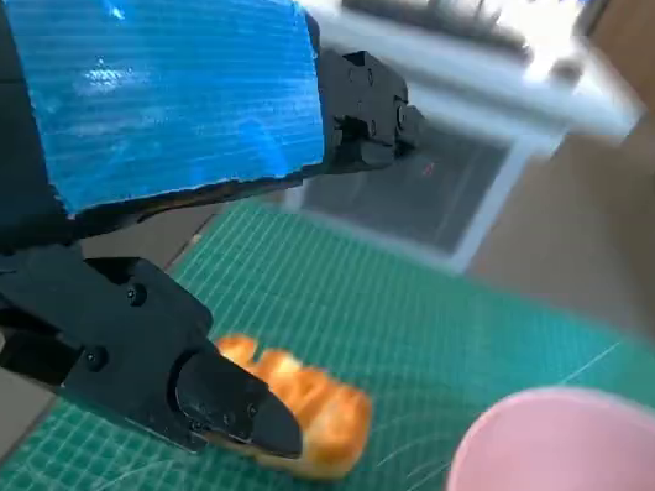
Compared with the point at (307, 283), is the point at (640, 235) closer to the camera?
No
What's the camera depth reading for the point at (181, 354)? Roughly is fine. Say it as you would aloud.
Ninety millimetres
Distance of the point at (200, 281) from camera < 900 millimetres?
Yes
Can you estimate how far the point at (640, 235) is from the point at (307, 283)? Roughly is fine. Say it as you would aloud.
Two thousand fifty-six millimetres
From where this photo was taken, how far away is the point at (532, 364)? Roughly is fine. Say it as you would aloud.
Four hundred nine millimetres
